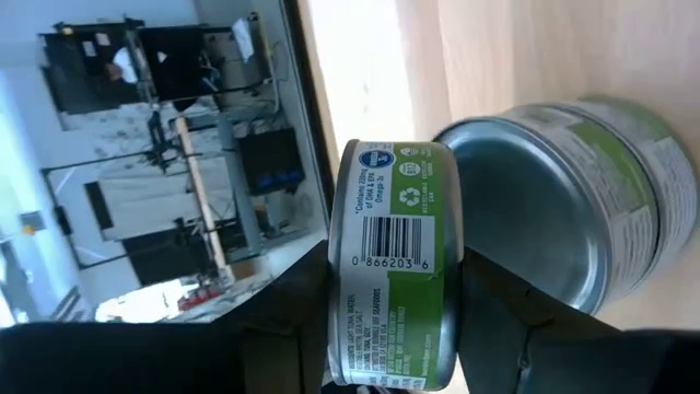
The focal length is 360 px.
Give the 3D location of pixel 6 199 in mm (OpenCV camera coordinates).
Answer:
(-3156, -7, 3191)

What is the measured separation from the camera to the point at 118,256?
3.602 meters

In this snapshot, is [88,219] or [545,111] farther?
[88,219]

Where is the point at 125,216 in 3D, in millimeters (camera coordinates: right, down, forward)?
(-2292, 157, 3535)

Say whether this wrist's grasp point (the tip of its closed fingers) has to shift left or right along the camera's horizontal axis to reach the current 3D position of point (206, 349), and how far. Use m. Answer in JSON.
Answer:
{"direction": "left", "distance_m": 0.025}

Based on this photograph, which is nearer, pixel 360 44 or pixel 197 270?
pixel 360 44

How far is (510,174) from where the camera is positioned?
4.47 inches

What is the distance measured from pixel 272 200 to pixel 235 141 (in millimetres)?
684

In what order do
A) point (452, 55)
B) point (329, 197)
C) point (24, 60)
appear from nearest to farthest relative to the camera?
point (452, 55), point (329, 197), point (24, 60)

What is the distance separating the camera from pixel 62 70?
114.95 inches

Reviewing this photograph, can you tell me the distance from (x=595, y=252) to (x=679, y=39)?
0.262 feet

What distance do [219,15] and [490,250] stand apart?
4342 mm

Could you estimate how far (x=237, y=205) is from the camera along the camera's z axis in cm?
336.8

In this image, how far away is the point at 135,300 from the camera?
374.6cm

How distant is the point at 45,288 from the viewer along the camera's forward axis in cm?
339.7

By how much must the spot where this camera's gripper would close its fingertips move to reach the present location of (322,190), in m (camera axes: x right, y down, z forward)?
(-0.055, -0.033, 0.402)

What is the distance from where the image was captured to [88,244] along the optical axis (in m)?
3.480

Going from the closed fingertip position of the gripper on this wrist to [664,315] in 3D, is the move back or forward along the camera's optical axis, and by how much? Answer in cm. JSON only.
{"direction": "forward", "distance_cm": 2.5}

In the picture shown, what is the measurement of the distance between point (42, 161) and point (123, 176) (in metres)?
0.659

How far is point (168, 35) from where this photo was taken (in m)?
3.229

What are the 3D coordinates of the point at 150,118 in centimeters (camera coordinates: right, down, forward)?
(-192.7, -77.7, 334.4)

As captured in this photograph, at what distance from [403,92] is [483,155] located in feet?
0.660

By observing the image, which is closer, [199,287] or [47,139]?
[47,139]

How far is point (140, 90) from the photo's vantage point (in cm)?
311.0

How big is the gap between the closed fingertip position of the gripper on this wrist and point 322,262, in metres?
0.029

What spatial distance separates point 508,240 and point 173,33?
390.1cm

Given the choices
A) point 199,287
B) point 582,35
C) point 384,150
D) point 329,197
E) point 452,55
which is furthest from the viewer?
point 199,287
